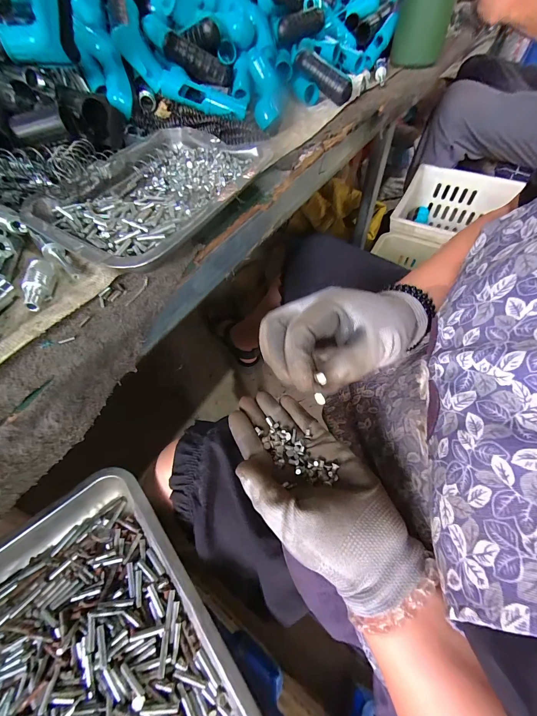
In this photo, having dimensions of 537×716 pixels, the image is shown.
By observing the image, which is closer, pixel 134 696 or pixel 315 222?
pixel 134 696

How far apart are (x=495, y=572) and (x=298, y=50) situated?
2.302 feet

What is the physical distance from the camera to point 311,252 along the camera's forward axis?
48.8 cm

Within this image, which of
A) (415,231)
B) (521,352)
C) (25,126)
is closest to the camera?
(521,352)

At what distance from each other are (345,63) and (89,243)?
1.943ft

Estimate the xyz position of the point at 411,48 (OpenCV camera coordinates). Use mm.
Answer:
(283, -612, 582)

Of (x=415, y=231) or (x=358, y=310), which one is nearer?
(x=358, y=310)

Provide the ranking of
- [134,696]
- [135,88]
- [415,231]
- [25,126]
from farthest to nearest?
[415,231], [135,88], [25,126], [134,696]

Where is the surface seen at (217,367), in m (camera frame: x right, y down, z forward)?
(-0.165, 0.030, 0.954)

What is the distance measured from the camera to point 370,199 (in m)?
0.767

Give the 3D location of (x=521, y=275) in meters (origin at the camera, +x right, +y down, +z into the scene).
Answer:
(0.142, -0.046, 0.166)

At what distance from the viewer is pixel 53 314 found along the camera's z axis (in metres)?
0.257

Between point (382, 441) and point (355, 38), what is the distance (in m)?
0.795

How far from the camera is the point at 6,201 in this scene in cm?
35.0

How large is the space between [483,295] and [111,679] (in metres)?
0.412

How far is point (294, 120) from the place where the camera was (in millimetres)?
474

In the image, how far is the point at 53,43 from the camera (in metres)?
0.350

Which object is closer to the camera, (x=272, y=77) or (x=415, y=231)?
(x=272, y=77)

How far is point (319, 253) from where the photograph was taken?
1.593 feet

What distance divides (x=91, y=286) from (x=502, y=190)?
1179 mm

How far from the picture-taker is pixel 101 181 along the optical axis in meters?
0.351

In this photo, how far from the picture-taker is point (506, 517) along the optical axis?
12.8 cm

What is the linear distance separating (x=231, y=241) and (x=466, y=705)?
1.350 ft
